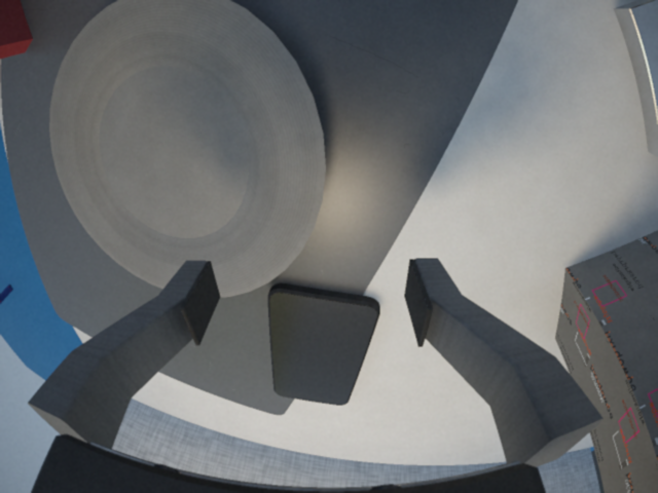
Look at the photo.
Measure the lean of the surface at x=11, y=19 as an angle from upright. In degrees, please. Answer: 0°
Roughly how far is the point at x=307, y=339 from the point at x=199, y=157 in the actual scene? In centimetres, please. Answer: 13.7cm
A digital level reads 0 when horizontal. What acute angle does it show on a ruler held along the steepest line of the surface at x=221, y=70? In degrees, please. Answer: 24°
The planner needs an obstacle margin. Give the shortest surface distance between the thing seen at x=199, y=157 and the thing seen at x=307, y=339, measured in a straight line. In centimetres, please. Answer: 1.4cm
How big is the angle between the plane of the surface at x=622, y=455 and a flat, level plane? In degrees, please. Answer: 90°
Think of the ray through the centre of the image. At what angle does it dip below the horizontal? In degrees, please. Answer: 54°
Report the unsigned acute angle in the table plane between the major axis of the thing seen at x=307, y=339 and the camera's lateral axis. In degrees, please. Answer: 84°
